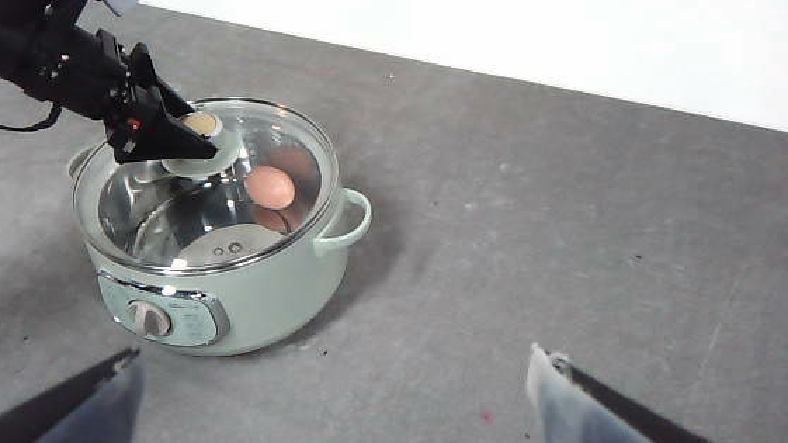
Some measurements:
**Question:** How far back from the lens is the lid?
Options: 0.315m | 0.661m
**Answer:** 0.661m

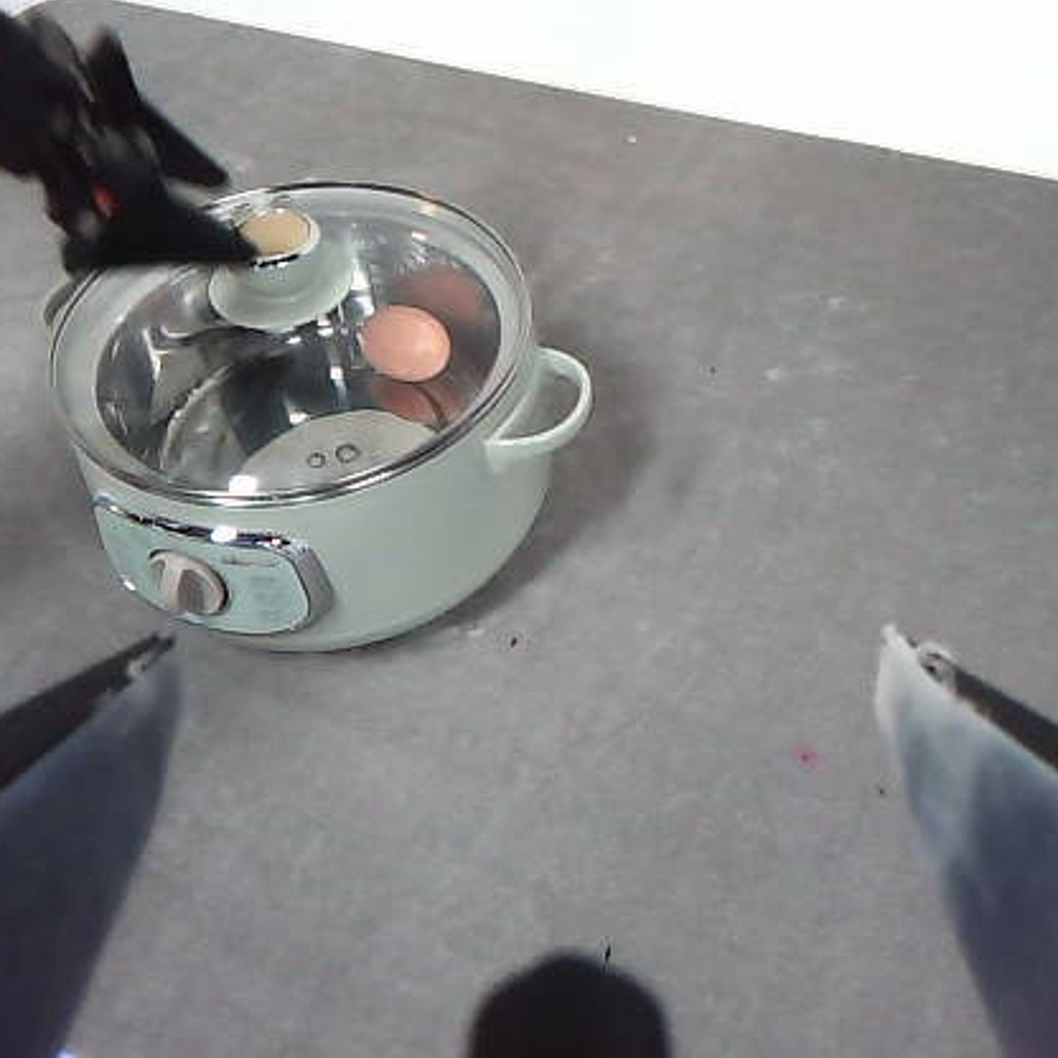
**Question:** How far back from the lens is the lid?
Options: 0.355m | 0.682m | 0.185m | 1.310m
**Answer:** 0.682m

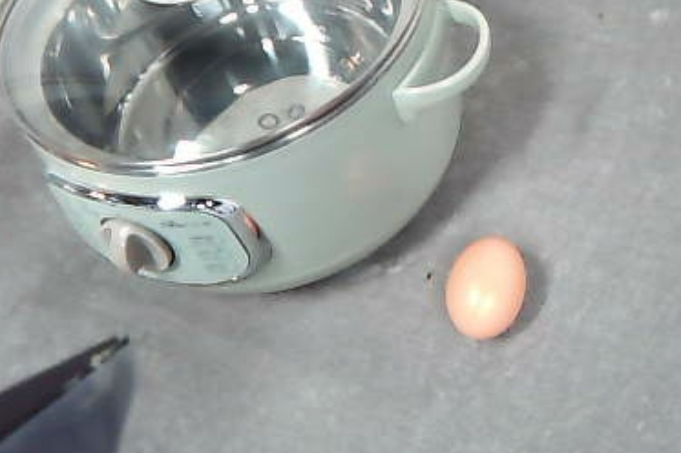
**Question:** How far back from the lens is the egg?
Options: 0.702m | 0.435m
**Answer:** 0.435m

